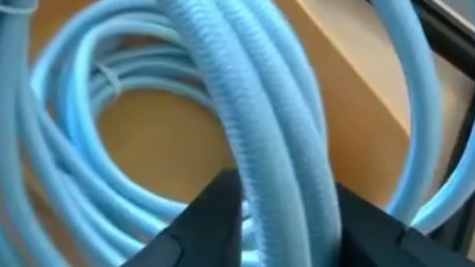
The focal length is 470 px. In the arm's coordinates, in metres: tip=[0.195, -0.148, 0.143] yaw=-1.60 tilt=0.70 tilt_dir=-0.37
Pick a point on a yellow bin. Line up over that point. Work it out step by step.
Yellow bin: at (162, 137)
Going straight down, the gripper lands at: (179, 229)
Gap right in the picture ≈ -0.011 m
Gap up in the picture ≈ 0.050 m
Picture right, in the arm's axes = (cos(yaw), sin(yaw)) = (cos(-1.60), sin(-1.60)) = (-0.029, -1.000)
Picture up, in the arm's axes = (-sin(yaw), cos(yaw)) = (1.000, -0.029)
Move = gap right * picture right + gap up * picture up = -0.011 * (-0.029, -1.000) + 0.050 * (1.000, -0.029) = (0.050, 0.010) m
Goal = tip + move = (0.195, -0.148) + (0.050, 0.010) = (0.245, -0.138) m
Length of the move = sqrt(0.050^2 + 0.010^2) = 0.051 m
Lined up to begin with (within 0.02 m)? 0.051 >= 0.02, so no
